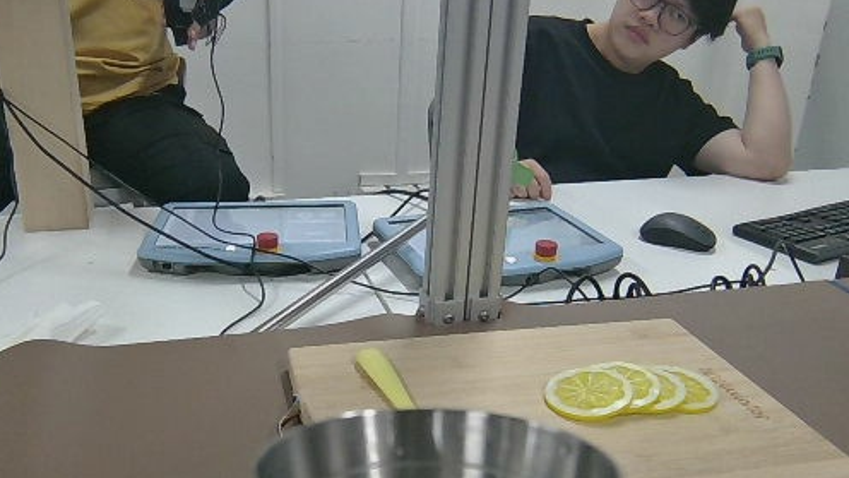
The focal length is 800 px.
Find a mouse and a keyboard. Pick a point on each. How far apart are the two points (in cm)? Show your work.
Mouse: pixel (670, 228), depth: about 116.7 cm
Keyboard: pixel (819, 233), depth: about 118.2 cm
Difference in the image plane: about 22.8 cm
Depth difference = 118.2 - 116.7 = 1.5 cm
Straight-line distance = sqrt(difference in the image plane^2 + depth difference^2) = sqrt(22.8^2 + 1.5^2) = 22.8 cm
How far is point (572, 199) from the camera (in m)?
1.371
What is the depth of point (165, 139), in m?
1.446
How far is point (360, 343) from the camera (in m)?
0.616
